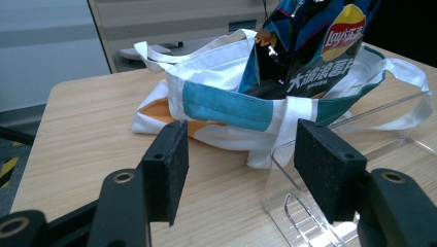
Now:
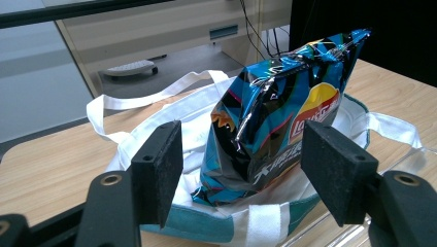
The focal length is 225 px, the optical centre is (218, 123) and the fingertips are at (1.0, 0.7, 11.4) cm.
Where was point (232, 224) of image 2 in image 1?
[272, 108]
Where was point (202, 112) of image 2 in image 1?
[233, 64]
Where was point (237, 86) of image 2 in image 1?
[285, 4]
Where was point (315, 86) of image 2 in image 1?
[349, 5]
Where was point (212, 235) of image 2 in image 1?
[254, 119]
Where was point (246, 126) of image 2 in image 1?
[293, 25]
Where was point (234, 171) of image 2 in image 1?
[270, 81]
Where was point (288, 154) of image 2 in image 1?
[316, 75]
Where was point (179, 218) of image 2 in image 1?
[228, 103]
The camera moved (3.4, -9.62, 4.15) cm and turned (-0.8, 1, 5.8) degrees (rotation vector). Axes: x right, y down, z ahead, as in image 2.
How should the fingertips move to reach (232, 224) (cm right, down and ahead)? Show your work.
Same point in image 1: (272, 108)
Lens distortion: small
Corrected for the turn = (272, 108) rotated by (0.8, -1, -5.8) degrees = (266, 100)
Disparity in y = 100 - 224 = -124 px
Pixels from centre = 100 - 123 = -23 px
Depth = (focal length * move down - pixels from centre * move ahead) / disparity = (225 * (-9.62) - (-23) * 4.15) / (-124) = (-2164.5 - (-95.45)) / (-124) = -2069.05 / (-124) = 16.7 cm
Right of the camera = (x - centre x) * depth / focal length = (232 - 218) * 16.7 / 225 = 1.0 cm
Down from the camera = (y - centre y) * depth / focal length = (224 - 123) * 16.7 / 225 = 7.5 cm
Offset = (right, down, depth) - fingertips = (1.0, 7.5, 16.7) - (1.0, 0.7, 11.4) = (0.0, 6.8, 5.3) cm
Between the fingers? no
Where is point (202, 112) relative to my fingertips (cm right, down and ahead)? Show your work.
Same point in image 1: (233, 64)
Lens distortion: small
Corrected for the turn = (233, 64) rotated by (0.8, -1, -5.8) degrees = (223, 60)
Disparity in y = 60 - 112 = -52 px
Pixels from centre = 60 - 123 = -63 px
Depth = (focal length * move down - pixels from centre * move ahead) / disparity = (225 * (-9.62) - (-63) * 4.15) / (-52) = (-2164.5 - (-261.45)) / (-52) = -1903.05 / (-52) = 36.6 cm
Right of the camera = (x - centre x) * depth / focal length = (202 - 218) * 36.6 / 225 = -2.6 cm
Down from the camera = (y - centre y) * depth / focal length = (112 - 123) * 36.6 / 225 = -1.8 cm
Offset = (right, down, depth) - fingertips = (-2.6, -1.8, 36.6) - (1.0, 0.7, 11.4) = (-3.6, -2.5, 25.2) cm
Between the fingers? no
